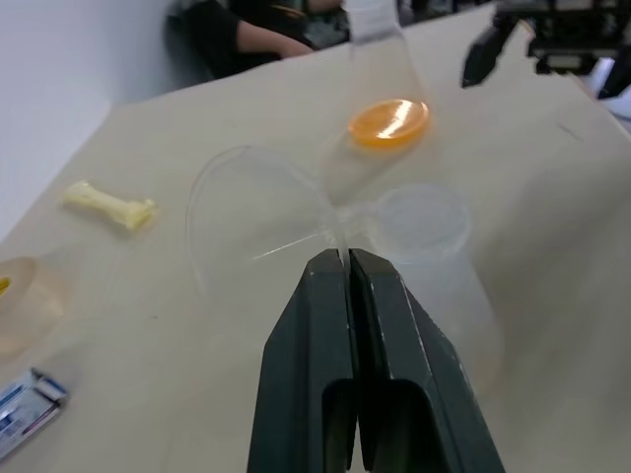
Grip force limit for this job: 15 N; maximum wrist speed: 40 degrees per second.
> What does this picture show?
A dark gripper holds a clear, round-rimmed plastic piece over a pale table, with a flask of orange liquid, a small packet and other items around it.
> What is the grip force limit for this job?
15 N
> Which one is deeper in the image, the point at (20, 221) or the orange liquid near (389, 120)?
the point at (20, 221)
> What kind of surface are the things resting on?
A pale, light-coloured tabletop
